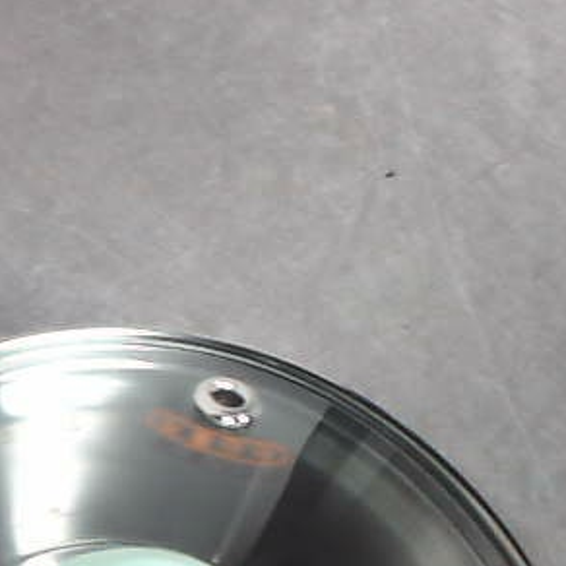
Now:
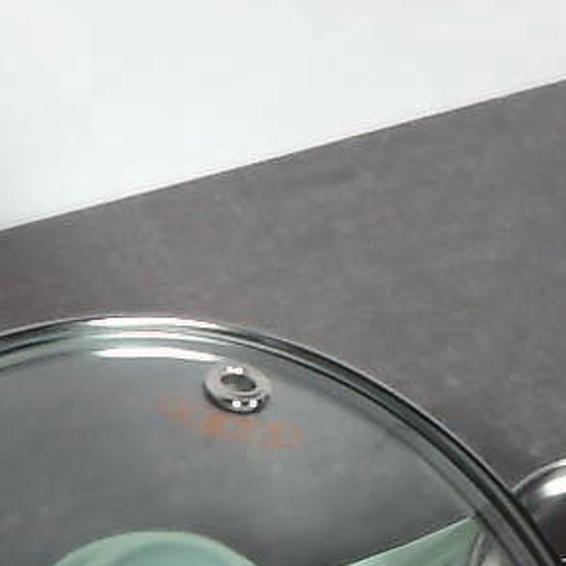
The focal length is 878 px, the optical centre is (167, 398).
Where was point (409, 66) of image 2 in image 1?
out of view
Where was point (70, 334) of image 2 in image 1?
moved
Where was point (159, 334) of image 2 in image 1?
moved
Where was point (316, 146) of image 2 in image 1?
out of view
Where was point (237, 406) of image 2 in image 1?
moved
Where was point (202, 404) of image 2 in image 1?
moved
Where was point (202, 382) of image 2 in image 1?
moved
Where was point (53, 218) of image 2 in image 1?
out of view
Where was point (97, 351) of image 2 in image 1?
moved
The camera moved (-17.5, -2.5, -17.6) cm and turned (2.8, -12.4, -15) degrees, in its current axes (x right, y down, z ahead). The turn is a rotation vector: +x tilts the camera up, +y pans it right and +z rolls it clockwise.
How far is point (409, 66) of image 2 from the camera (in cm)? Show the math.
Same point in image 1: out of view, so can't triangulate
Depth ≈ 63.0 cm
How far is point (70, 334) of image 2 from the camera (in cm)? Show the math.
Same point in image 1: it moved, so can't triangulate
Depth ≈ 17.3 cm
